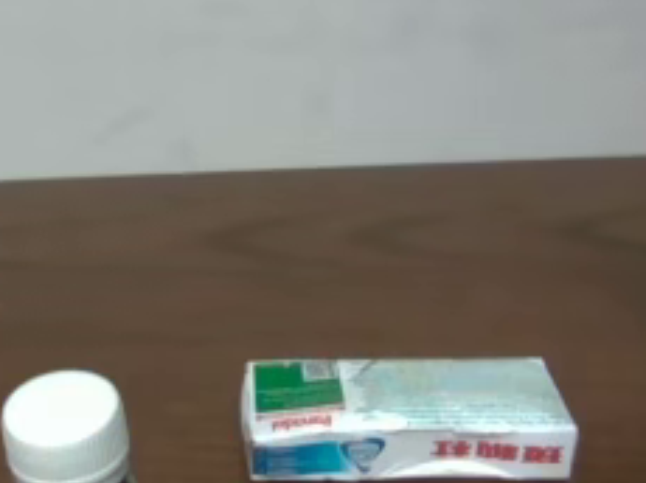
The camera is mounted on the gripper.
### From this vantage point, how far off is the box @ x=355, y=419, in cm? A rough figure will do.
33 cm.

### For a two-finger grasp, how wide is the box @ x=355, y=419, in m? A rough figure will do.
0.05 m.

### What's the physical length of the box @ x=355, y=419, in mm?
119 mm.

